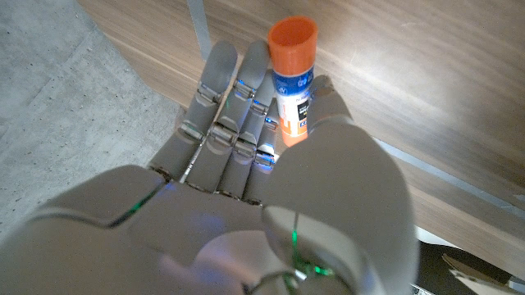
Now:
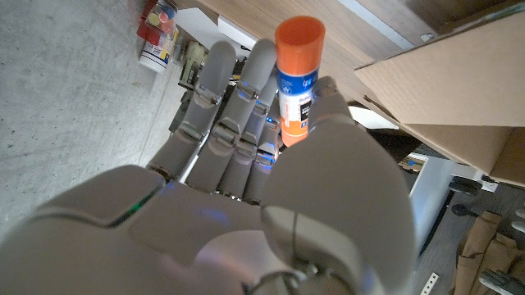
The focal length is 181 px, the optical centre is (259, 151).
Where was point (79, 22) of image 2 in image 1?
[129, 150]
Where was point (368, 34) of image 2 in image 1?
[428, 179]
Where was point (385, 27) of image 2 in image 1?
[453, 178]
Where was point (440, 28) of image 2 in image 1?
out of view
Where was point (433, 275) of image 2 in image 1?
out of view
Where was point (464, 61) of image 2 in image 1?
out of view
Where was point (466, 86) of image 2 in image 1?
out of view
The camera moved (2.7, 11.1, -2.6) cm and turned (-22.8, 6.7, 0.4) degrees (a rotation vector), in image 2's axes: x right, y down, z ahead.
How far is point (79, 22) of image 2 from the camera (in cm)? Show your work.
Match in image 1: (129, 150)
Lens distortion: small, but non-square pixels can throw off triangulation
Estimated depth ≈ 47.6 cm
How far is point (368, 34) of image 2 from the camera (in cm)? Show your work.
Match in image 1: (428, 179)
Lens distortion: small, but non-square pixels can throw off triangulation
Estimated depth ≈ 30.9 cm
